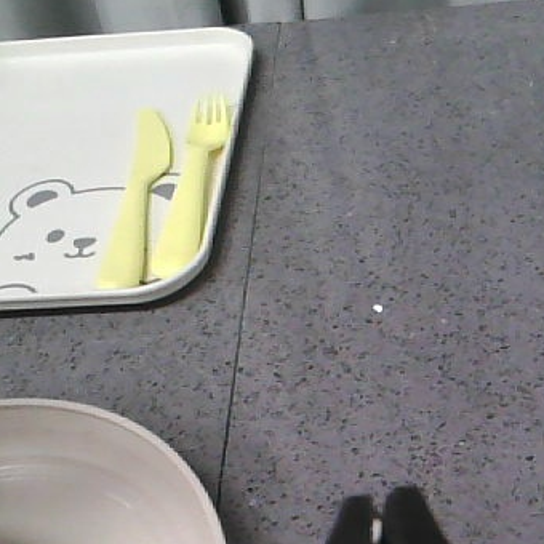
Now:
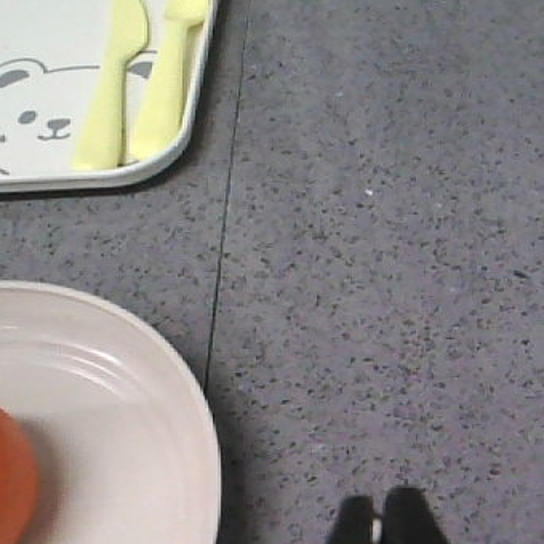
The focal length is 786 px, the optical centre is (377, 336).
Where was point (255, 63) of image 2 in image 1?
[271, 185]
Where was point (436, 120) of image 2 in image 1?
[441, 239]
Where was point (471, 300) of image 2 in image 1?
[476, 415]
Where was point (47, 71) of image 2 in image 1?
[74, 191]
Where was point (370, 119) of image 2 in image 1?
[378, 238]
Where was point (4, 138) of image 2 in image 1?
[31, 256]
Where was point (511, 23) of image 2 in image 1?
[511, 147]
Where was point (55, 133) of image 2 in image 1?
[80, 251]
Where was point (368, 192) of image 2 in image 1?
[377, 309]
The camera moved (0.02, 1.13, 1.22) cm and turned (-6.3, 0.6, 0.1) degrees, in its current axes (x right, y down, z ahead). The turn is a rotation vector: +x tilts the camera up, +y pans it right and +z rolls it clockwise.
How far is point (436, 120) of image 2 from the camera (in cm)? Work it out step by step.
In image 1: (441, 239)
Lens distortion: small
Without the rotation = (441, 239) rotated by (6.3, -0.6, -0.1) degrees = (434, 150)
Parallax in y = 150 - 120 = 30 px
Pixels from centre = 150 - 336 = -186 px
Depth = (focal length * move down - pixels from centre * move ahead) / parallax = (786 * 1.13 - (-186) * 1.22) / 30 = (888.18 - (-226.92)) / 30 = 1115.1 / 30 = 37.2 cm
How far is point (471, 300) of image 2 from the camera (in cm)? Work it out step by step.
In image 1: (476, 415)
Lens distortion: small
Without the rotation = (476, 415) rotated by (6.3, -0.6, -0.1) degrees = (467, 328)
Parallax in y = 328 - 300 = 28 px
Pixels from centre = 328 - 336 = -8 px
Depth = (focal length * move down - pixels from centre * move ahead) / parallax = (786 * 1.13 - (-8) * 1.22) / 28 = (888.18 - (-9.76)) / 28 = 897.94 / 28 = 32.1 cm
